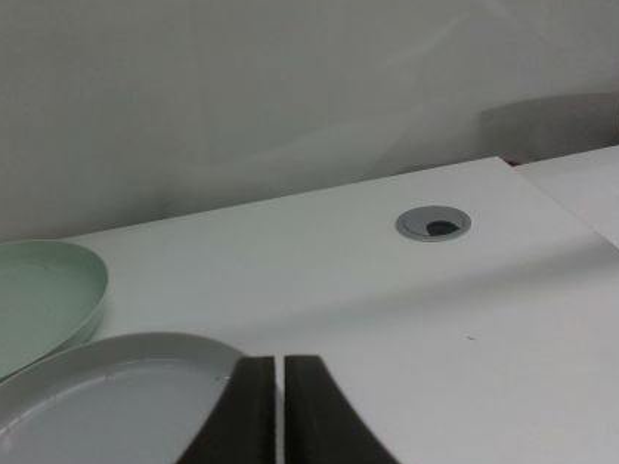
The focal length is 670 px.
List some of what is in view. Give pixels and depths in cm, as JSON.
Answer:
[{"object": "grey bowl", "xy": [93, 420], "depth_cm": 36.3}]

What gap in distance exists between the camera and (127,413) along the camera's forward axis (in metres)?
0.366

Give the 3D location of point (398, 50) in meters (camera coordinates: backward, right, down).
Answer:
(-0.621, 0.081, -0.166)

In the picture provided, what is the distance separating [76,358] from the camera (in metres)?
0.390

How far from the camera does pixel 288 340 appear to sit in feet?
1.370

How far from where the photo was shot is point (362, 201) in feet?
1.949

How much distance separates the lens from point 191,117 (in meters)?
0.584

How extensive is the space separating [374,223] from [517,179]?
150mm

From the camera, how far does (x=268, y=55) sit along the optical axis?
581 mm

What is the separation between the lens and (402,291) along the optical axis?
460 mm

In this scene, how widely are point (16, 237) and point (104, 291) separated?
0.575 ft

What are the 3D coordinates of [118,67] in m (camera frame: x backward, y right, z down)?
(-0.543, -0.158, -0.137)

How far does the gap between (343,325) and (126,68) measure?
28.7 centimetres

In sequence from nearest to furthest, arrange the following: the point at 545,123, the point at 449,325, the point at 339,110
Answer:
the point at 449,325, the point at 339,110, the point at 545,123

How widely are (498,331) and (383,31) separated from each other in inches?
12.28

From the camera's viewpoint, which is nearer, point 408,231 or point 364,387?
point 364,387

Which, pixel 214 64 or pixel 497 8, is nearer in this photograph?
pixel 214 64

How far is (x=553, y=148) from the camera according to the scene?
2.384 feet
